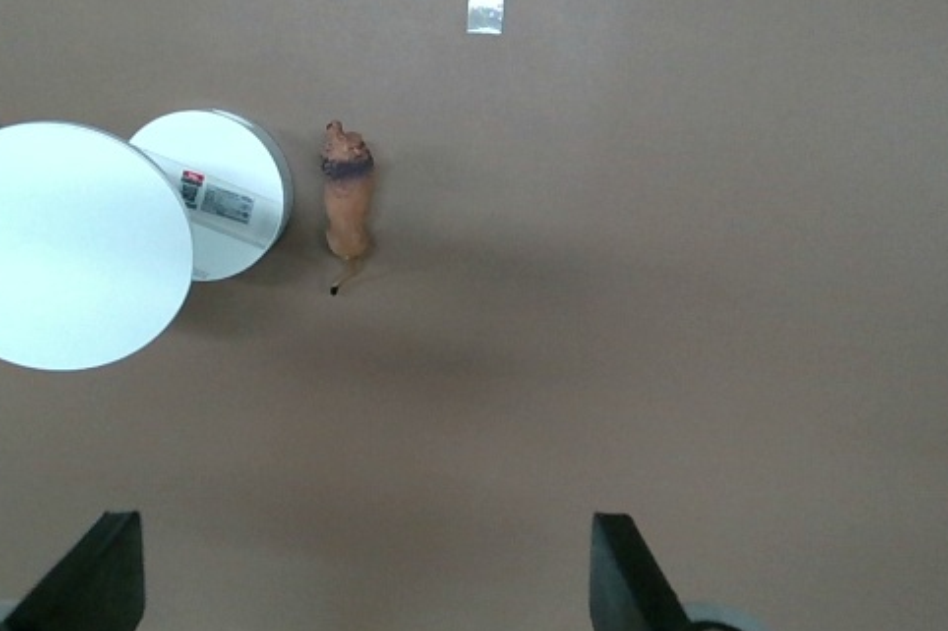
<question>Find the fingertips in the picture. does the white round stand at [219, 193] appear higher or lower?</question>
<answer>Higher</answer>
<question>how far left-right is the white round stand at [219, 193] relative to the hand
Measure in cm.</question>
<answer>Left 12.7 centimetres</answer>
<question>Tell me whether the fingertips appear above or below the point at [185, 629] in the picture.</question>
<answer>Above</answer>
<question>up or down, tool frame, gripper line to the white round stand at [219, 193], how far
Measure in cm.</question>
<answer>Up 6.4 centimetres</answer>
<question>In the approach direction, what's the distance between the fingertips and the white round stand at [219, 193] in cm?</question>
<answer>Around 36.9 centimetres</answer>
